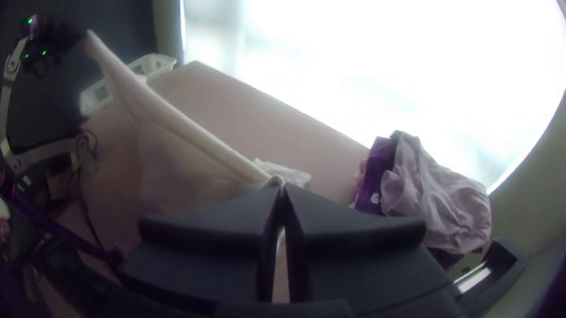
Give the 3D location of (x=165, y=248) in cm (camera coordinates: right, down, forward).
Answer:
(-2.8, 2.7, 3.7)

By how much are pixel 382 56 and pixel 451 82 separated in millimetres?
251

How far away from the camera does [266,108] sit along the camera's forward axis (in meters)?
0.708

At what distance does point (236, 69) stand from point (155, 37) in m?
1.131

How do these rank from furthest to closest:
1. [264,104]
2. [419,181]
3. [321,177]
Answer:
[264,104], [321,177], [419,181]

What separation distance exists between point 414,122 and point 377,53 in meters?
0.276

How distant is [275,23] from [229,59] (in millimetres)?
358

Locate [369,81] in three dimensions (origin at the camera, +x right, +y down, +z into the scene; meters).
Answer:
(0.297, -0.186, 0.643)

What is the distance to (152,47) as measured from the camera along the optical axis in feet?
4.704

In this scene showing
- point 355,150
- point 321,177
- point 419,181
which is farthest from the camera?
point 355,150

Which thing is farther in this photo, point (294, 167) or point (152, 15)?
point (152, 15)

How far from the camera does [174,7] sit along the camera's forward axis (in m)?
1.045

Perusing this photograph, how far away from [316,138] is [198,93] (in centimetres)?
48.3

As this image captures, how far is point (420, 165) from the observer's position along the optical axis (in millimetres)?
330

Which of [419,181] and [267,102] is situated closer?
[419,181]

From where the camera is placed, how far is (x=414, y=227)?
3.7cm

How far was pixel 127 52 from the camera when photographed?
123.0 cm

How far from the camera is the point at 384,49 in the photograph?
0.553m

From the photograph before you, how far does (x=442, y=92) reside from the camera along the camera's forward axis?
1.622 ft

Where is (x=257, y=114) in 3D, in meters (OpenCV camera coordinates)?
(-0.087, -0.069, 0.680)

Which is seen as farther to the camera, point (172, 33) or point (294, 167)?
point (172, 33)

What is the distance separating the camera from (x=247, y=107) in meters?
0.703

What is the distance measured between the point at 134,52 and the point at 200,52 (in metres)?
0.832
